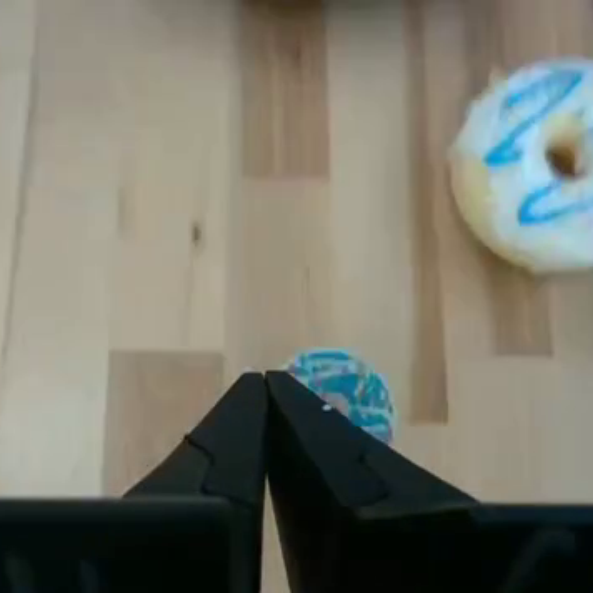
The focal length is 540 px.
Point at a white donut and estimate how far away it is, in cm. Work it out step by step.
Location: (568, 159)
Edge pixels: (547, 63), (586, 267)
Span in the image = √((586 − 547)² + (267 − 63)²) = 208 px
Real span ≈ 8.0 cm
Depth = focal length × real span / span in the image = 540 × 8.0 / 208 = 20.8 cm
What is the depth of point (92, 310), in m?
0.221
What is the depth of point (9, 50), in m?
0.246
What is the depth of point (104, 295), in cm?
22.2
